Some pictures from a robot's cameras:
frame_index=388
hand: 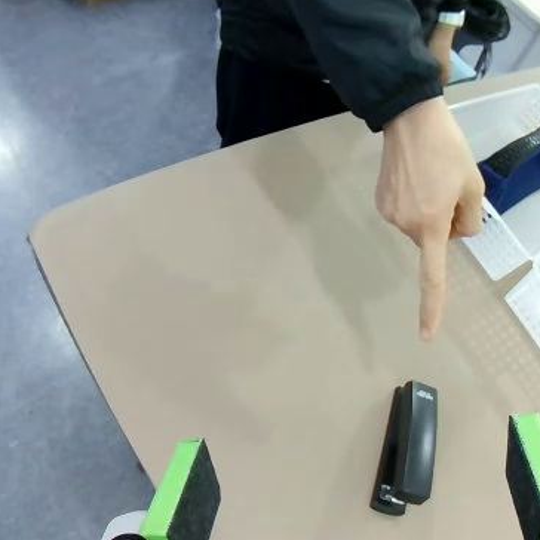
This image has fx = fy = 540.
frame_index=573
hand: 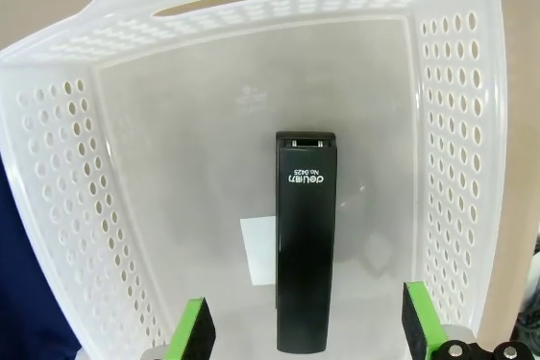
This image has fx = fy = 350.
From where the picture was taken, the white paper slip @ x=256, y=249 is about 221 mm away.
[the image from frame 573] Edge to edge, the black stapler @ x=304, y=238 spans 28 mm.
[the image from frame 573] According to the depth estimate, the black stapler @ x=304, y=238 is 167 mm from the camera.
